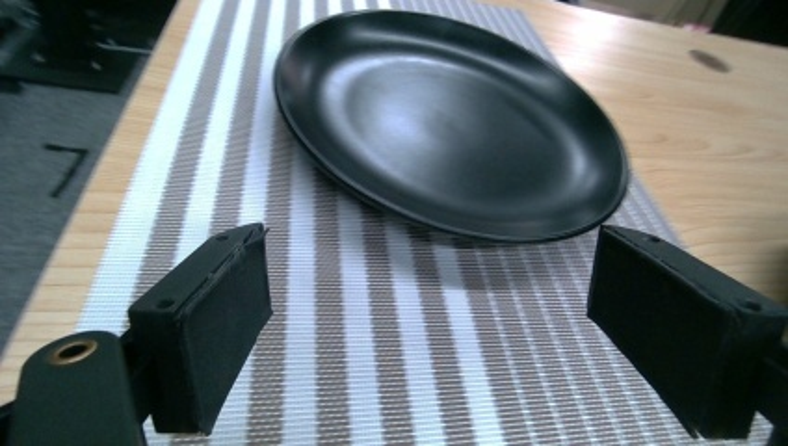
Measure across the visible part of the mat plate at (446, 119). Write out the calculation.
Actual span ≈ 19.8 cm
Edge pixels: (277, 58), (624, 192)
Span in the image = √((624 - 277)² + (192 - 58)²) = 372 px
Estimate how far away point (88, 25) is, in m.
1.135
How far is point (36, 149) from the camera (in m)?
0.957
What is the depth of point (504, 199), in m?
0.221
